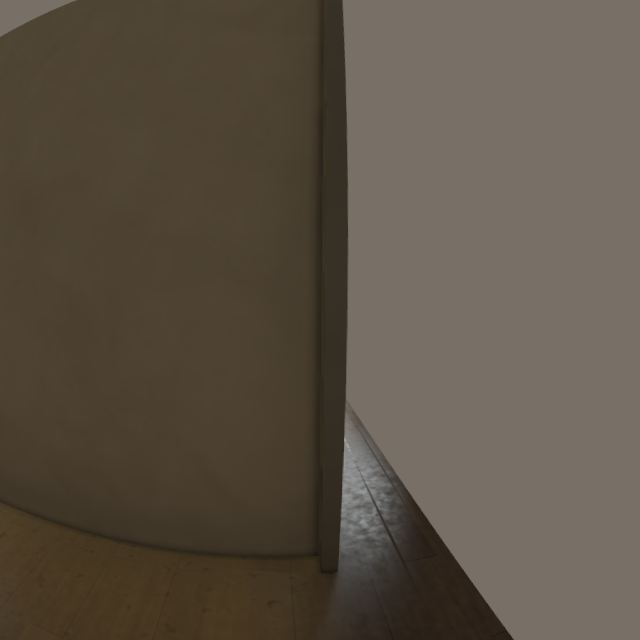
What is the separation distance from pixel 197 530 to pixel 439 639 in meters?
0.901

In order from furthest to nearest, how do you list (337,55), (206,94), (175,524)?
1. (175,524)
2. (206,94)
3. (337,55)

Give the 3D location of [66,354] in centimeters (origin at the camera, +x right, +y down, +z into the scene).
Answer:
(-87.2, 11.9, 86.9)

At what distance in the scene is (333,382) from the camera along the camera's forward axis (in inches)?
34.40

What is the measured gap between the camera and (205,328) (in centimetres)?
92.4

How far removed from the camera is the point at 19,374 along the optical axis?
2.763 feet

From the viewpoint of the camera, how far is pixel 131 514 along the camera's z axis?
92.0 centimetres

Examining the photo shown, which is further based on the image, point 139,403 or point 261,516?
point 261,516

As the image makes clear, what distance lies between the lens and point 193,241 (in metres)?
0.905

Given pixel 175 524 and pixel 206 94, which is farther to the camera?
pixel 175 524

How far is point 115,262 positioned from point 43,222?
39.0cm

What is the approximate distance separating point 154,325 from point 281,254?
0.449 meters

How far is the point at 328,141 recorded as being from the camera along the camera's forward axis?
0.836m

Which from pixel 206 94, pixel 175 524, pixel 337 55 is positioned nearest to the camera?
pixel 337 55

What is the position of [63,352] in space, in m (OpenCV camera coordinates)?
(-0.886, 0.112, 0.867)

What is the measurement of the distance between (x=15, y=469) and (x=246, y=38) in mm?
2009

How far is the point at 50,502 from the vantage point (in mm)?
873

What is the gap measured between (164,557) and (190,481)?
0.388m

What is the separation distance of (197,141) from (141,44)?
62.6cm

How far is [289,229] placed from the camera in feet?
3.072

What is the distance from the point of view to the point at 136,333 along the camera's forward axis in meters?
0.898

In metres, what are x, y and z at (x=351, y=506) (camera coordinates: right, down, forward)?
(0.149, 0.885, 1.354)

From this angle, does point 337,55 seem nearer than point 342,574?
Yes
